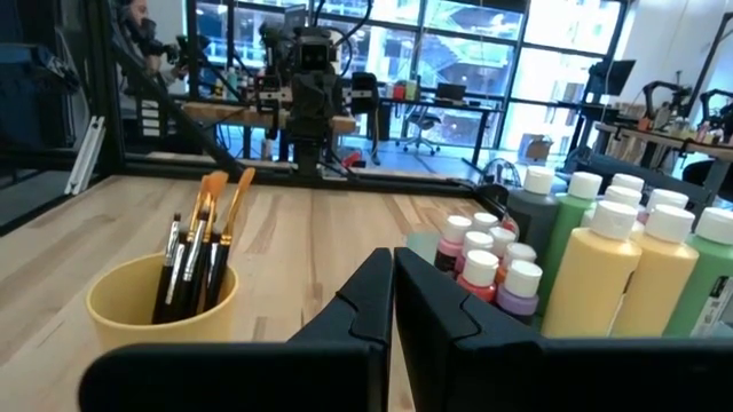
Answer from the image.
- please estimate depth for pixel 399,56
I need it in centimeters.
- 433.3cm
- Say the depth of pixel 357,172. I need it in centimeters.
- 82.6cm
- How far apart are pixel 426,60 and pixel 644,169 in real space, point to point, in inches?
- 98.6in
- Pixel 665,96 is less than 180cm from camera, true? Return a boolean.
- false
